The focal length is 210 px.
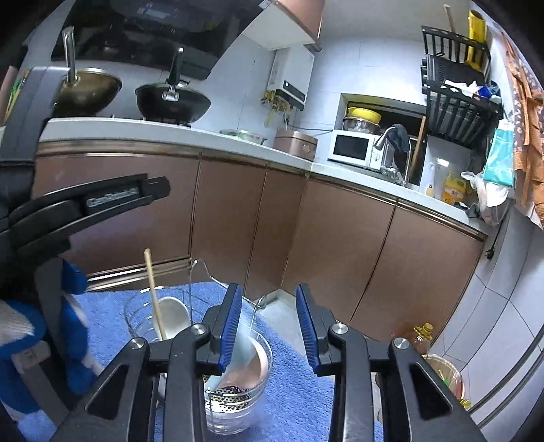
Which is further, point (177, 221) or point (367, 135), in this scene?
point (367, 135)

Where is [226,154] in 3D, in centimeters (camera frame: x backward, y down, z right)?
(-58.9, -25.0, -12.9)

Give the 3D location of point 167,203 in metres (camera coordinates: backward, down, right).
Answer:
(-0.505, -0.089, -0.270)

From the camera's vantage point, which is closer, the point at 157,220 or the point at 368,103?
the point at 157,220

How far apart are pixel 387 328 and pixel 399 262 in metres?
0.32

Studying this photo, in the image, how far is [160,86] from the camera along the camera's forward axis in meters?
0.49

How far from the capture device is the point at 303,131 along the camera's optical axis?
149.5 cm

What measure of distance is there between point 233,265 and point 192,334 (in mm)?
747

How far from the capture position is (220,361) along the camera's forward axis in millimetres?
62

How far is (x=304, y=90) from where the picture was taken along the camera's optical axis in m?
1.29

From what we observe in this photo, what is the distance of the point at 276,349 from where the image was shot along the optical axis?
0.30 metres

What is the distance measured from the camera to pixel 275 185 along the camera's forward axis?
82.6cm

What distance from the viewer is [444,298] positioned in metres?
0.61

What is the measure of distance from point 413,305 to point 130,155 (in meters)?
1.11

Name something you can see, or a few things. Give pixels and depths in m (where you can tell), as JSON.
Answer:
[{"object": "blue towel", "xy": [292, 380], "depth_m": 0.249}, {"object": "black rack", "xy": [455, 102]}, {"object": "microwave", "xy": [353, 148], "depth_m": 1.272}, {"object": "oil bottle", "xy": [421, 336], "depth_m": 0.574}, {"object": "clear glass", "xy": [142, 316]}, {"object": "perforated strainer", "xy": [227, 397]}]

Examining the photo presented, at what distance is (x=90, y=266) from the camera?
37.7cm

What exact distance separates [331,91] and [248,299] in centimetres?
158.3

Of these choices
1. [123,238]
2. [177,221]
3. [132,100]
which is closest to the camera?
[123,238]
